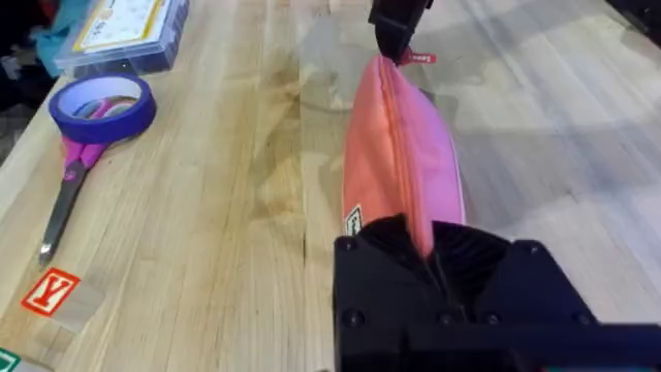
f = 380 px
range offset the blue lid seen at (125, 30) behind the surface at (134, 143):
7.9 centimeters
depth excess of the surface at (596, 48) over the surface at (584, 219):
12.7 centimeters
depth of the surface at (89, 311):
27.2 centimeters
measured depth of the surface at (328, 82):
42.1 centimeters
